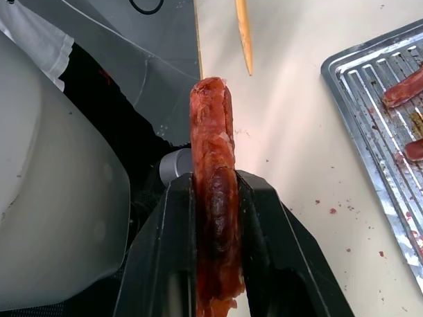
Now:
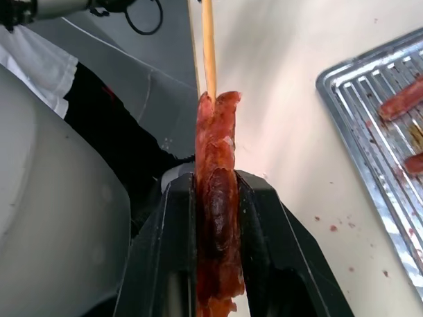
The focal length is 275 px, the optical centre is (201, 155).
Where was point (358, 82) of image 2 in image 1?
[363, 69]
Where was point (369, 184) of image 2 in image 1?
[369, 168]
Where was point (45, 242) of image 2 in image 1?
[49, 216]
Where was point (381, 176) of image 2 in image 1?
[381, 161]
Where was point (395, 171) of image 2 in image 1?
[395, 156]
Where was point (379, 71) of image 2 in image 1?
[384, 59]
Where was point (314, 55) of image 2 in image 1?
[319, 42]
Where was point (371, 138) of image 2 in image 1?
[373, 124]
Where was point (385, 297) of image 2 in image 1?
[380, 276]
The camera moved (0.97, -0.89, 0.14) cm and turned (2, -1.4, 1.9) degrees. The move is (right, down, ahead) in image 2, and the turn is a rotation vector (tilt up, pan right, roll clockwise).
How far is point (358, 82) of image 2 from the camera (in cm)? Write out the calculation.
Same point in image 1: (363, 69)
Lens distortion: small
Corrected for the turn = (363, 69) rotated by (-2, 1.4, -1.9) degrees = (368, 73)
Parallax in x = 368 - 358 = 10 px
Pixels from centre = 368 - 201 = 167 px
Depth = (focal length · move right - pixels from centre · move ahead) / parallax = (275 · 0.97 - 167 · 0.14) / 10 = (266.75 - 23.38) / 10 = 243.37 / 10 = 24.3 cm
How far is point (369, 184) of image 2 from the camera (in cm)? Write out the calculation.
Same point in image 1: (369, 168)
Lens distortion: small
Corrected for the turn = (369, 168) rotated by (-2, 1.4, -1.9) degrees = (379, 172)
Parallax in y = 172 - 184 = -12 px
Pixels from centre = 172 - 155 = 17 px
Depth = (focal length · move down - pixels from centre · move ahead) / parallax = (275 · (-0.89) - 17 · 0.14) / (-12) = (-244.75 - 2.38) / (-12) = -247.13 / (-12) = 20.6 cm
